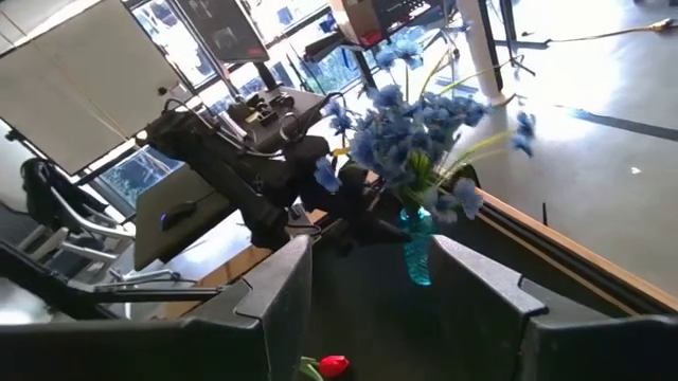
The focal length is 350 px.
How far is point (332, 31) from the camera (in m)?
2.53
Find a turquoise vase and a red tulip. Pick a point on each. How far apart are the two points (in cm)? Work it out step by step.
Turquoise vase: pixel (417, 223), depth ≈ 50.5 cm
Red tulip: pixel (333, 365), depth ≈ 52.7 cm
Difference in the image plane ≈ 25.4 cm
Depth difference = 52.7 - 50.5 = 2.2 cm
Straight-line distance = √(difference in the image plane² + depth difference²) = √(25.4² + 2.2²) = 25.5 cm
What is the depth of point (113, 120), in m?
2.68
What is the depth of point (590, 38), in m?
2.60
